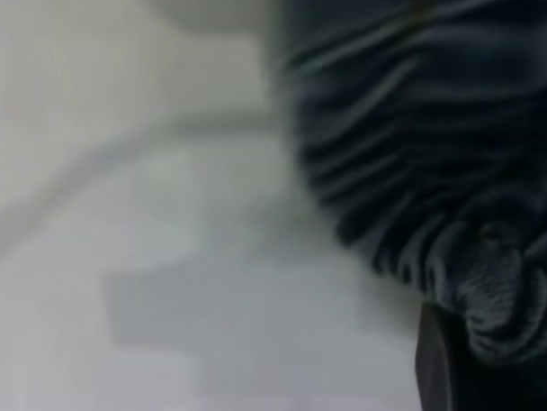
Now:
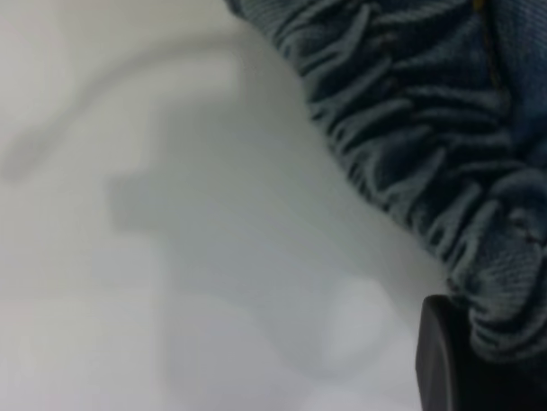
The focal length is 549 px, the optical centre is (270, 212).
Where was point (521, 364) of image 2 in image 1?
on the gripper
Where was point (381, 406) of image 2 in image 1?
out of view
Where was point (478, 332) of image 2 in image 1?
on the gripper
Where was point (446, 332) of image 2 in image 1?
on the gripper
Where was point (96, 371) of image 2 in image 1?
out of view
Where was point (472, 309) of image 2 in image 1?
on the gripper
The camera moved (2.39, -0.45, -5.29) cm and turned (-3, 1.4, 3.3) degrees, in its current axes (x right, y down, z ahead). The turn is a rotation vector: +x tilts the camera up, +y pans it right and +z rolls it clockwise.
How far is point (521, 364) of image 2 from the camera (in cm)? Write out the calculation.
Same point in image 1: it moves with the camera, so can't triangulate
Estimated depth ~ 9.9 cm
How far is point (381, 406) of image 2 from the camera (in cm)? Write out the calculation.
Same point in image 1: out of view, so can't triangulate
Estimated depth ~ 21.2 cm
